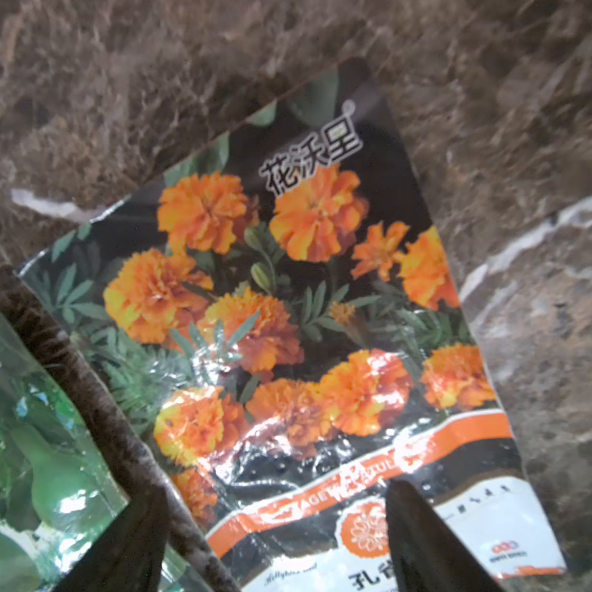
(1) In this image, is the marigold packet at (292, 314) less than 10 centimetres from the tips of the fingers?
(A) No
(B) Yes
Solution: (B) Yes
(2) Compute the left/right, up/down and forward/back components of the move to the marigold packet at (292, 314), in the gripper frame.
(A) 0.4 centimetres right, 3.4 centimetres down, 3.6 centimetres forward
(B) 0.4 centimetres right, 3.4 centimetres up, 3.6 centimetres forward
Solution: (B) 0.4 centimetres right, 3.4 centimetres up, 3.6 centimetres forward
